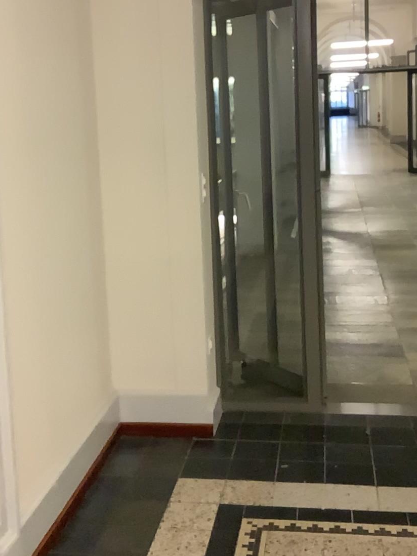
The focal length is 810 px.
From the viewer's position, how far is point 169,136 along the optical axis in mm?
3698

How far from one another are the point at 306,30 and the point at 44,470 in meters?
2.35

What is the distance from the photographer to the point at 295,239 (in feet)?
13.2

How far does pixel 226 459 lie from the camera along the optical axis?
11.9 ft

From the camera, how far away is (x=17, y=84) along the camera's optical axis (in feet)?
9.11

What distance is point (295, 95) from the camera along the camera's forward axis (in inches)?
152

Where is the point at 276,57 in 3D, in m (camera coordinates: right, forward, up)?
(0.33, 3.89, 1.07)

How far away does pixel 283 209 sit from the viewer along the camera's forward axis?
13.2 feet

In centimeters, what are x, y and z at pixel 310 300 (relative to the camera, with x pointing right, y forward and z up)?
(51, 410, -11)

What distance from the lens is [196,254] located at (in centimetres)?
377

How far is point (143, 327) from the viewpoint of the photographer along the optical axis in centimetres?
391

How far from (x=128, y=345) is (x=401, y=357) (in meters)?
1.74

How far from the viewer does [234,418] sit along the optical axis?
4062 mm

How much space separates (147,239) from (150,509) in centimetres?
121

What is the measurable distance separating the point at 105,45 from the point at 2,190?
1273 millimetres

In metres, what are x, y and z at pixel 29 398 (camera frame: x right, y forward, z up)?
(-0.62, 2.84, -0.41)
